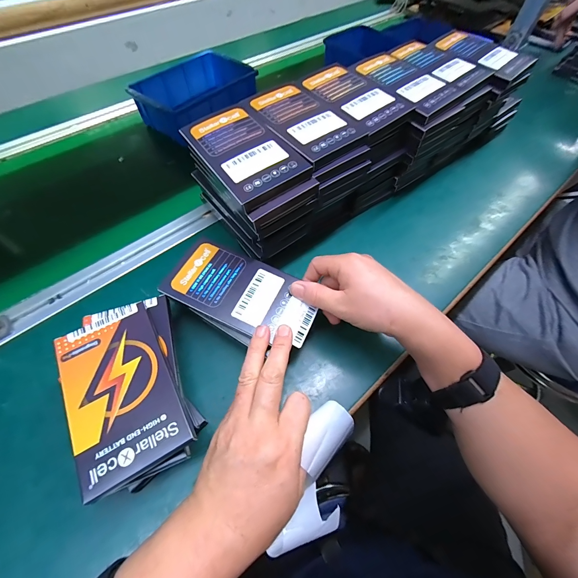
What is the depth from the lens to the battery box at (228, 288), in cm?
29.4
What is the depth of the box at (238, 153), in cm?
29.1
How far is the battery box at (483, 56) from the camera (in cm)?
40.2
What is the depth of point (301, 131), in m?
0.311
